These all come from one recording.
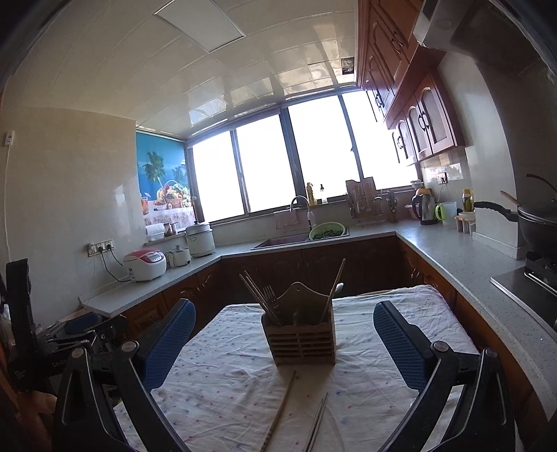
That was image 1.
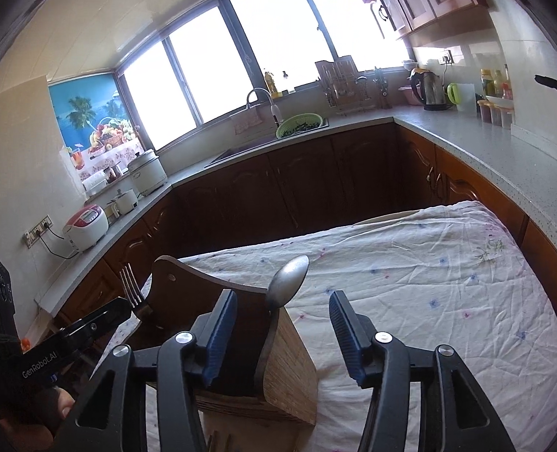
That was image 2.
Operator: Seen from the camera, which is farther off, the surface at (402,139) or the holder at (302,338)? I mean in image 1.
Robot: the surface at (402,139)
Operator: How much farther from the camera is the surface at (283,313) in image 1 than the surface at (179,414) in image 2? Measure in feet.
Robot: 1.4 ft
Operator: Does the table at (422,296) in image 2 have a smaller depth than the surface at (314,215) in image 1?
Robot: yep
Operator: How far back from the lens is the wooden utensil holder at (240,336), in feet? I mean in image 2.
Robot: 0.5 ft
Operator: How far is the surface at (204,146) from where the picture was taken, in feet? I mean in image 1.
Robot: 8.2 ft
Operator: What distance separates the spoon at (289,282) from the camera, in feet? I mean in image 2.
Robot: 0.4 ft
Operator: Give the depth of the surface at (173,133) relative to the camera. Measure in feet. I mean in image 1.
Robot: 7.3 ft
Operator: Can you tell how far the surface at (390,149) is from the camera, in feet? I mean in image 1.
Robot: 6.0 ft
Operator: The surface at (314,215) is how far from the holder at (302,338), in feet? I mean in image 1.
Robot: 5.6 ft
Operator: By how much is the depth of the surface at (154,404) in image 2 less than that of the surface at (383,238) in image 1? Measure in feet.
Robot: 3.9 ft
